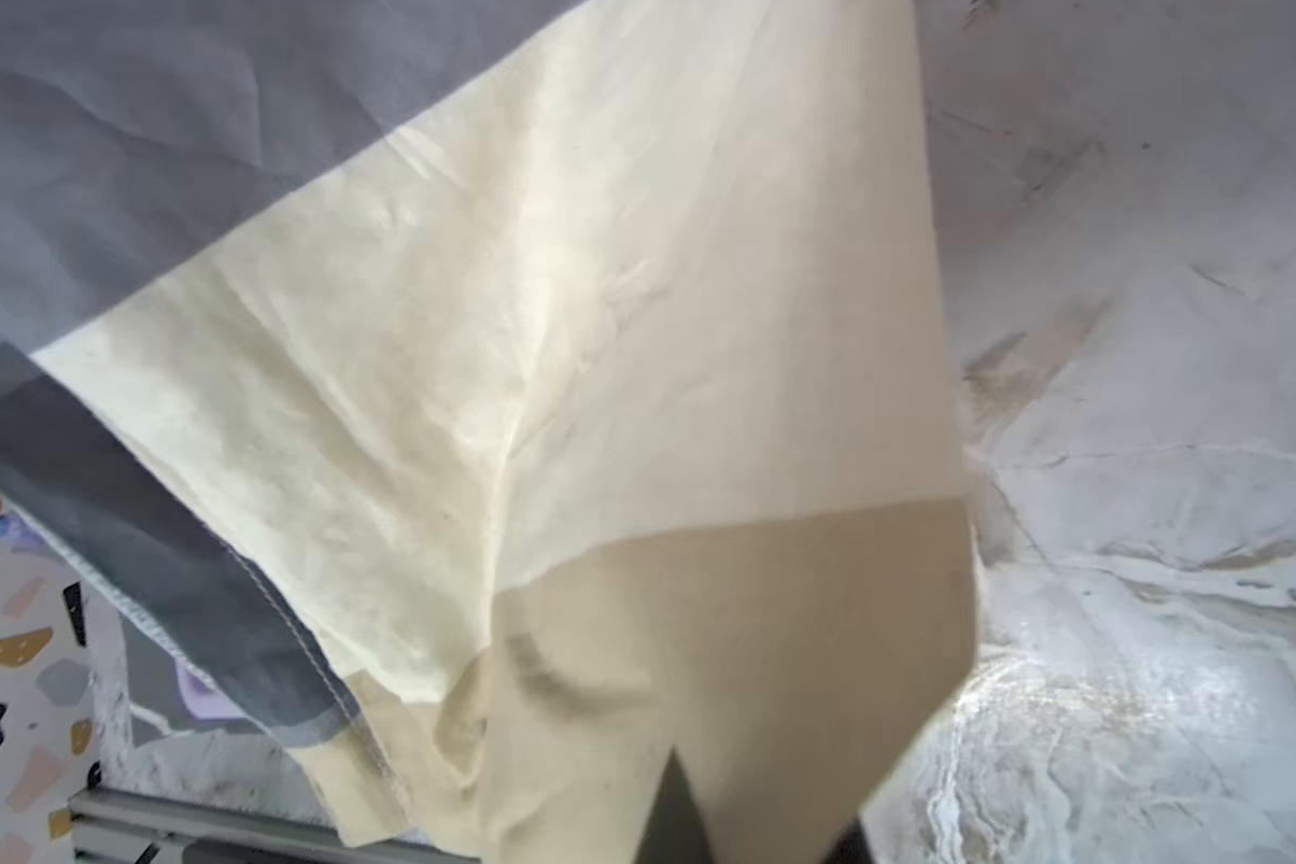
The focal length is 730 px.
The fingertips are 19 cm off the table.
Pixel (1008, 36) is 0 cm above the table.
